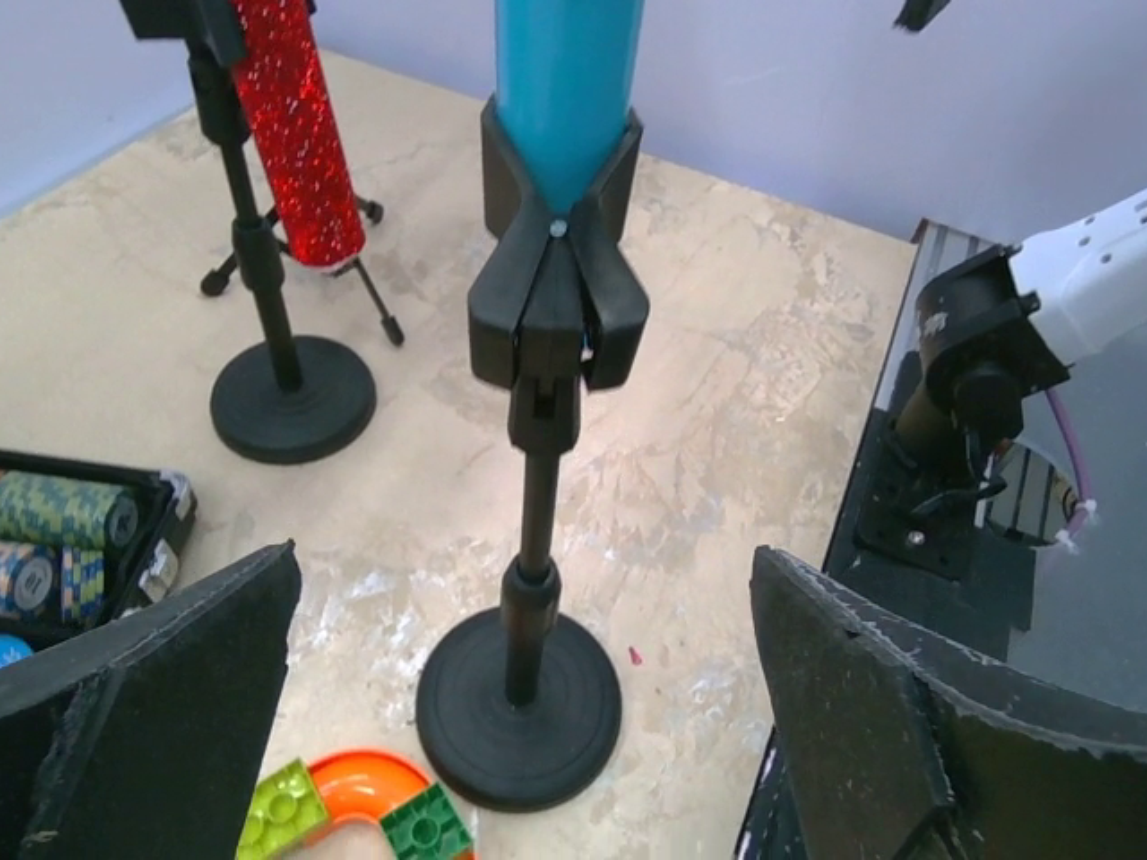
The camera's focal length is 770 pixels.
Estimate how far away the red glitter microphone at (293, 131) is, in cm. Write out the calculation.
Physical size: about 3.7 cm
Edge pixels: (255, 141), (334, 121)
Size in pixels = sqrt((334 - 255)^2 + (141 - 121)^2) = 81 px
Distance from the camera = focal length * physical size / size in pixels = 770 * 3.7 / 81 = 35.2 cm
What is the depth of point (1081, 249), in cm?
39.6
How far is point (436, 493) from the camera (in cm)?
49.8
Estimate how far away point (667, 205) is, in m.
0.728
